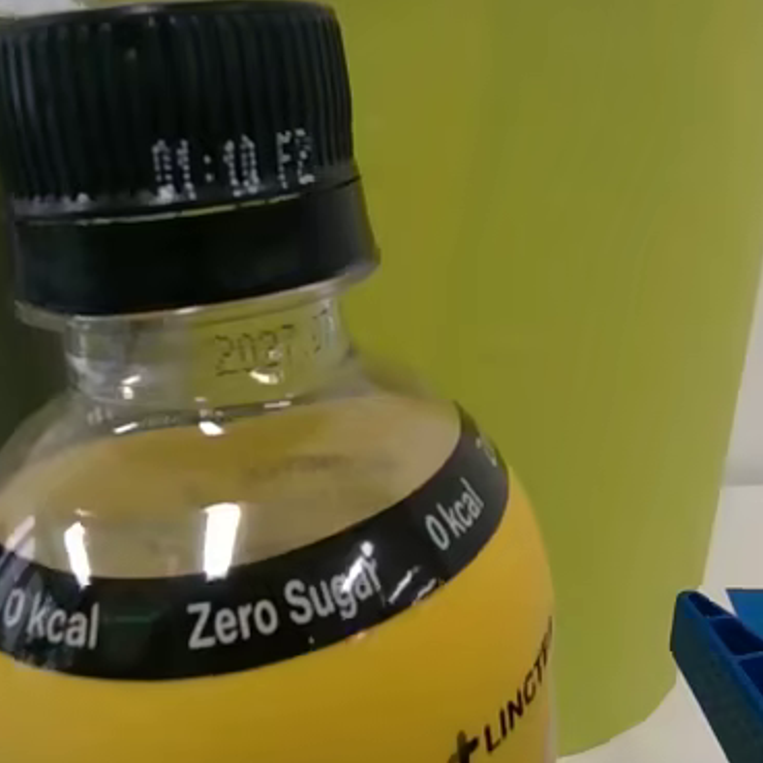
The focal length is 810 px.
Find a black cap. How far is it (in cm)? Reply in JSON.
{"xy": [178, 149], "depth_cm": 5.7}
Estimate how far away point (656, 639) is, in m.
0.25
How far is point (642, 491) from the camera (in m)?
0.22
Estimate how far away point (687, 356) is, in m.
0.20
